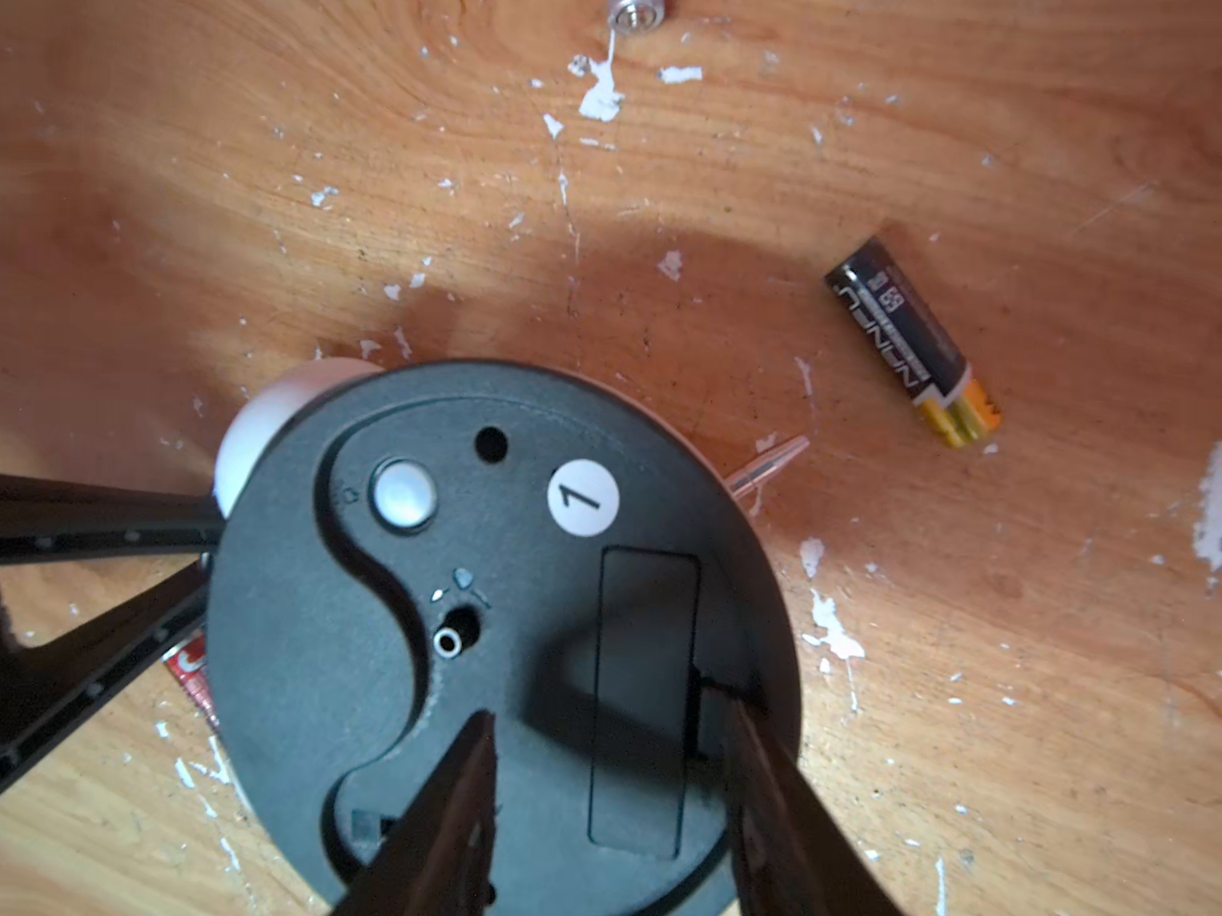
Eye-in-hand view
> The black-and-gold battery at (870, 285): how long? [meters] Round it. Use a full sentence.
The true length of the black-and-gold battery at (870, 285), not its pixel size, is 0.05 meters.
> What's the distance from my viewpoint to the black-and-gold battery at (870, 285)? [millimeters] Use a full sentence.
The z-distance from the camera to the black-and-gold battery at (870, 285) is 120 millimeters.
